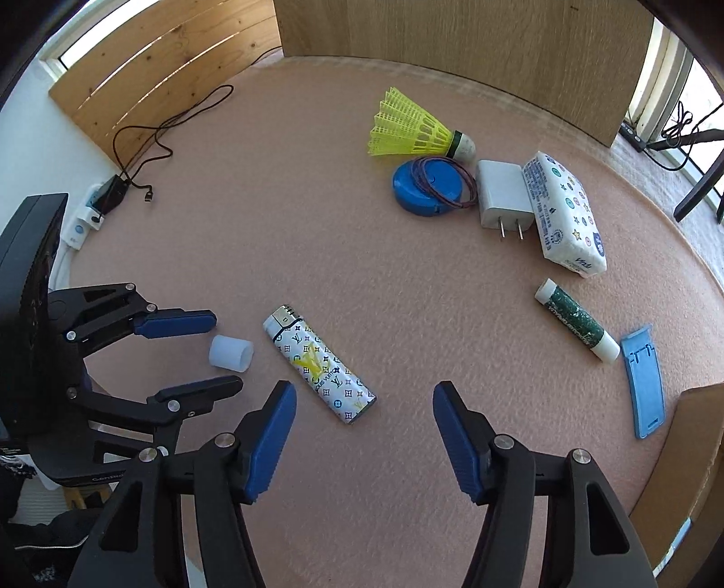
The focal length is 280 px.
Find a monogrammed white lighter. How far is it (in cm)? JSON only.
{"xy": [319, 364], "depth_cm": 15.5}
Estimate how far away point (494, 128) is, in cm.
20.3
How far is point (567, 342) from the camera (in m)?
0.142
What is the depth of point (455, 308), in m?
0.162
